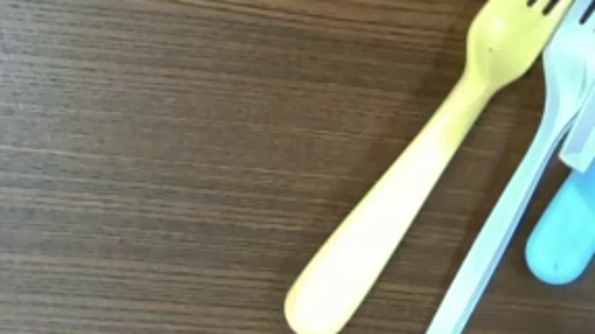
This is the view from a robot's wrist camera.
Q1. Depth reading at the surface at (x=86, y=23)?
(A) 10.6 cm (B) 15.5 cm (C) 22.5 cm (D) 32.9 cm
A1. (C) 22.5 cm

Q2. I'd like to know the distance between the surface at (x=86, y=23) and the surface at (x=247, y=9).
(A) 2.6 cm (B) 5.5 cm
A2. (B) 5.5 cm

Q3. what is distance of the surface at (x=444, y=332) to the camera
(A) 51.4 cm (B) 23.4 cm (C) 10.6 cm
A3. (B) 23.4 cm

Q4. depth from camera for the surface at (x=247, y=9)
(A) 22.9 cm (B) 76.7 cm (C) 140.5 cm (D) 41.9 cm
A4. (A) 22.9 cm

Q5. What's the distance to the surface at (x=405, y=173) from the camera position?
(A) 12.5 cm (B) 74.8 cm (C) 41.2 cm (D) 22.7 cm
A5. (D) 22.7 cm

